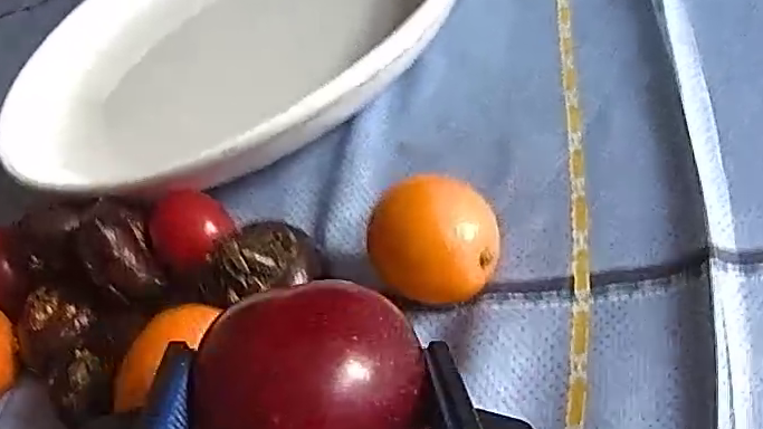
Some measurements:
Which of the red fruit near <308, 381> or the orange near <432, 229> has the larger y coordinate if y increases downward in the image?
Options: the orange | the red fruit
the red fruit
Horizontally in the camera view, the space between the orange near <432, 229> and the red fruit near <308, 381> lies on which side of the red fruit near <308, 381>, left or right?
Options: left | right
right
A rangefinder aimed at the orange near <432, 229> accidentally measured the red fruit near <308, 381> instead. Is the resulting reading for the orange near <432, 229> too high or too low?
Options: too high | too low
too low
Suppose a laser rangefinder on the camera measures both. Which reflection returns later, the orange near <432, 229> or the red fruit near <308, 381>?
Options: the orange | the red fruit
the orange
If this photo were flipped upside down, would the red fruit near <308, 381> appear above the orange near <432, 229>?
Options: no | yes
yes
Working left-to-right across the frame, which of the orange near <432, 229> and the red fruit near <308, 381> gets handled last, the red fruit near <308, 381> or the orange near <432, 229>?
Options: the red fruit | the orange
the orange
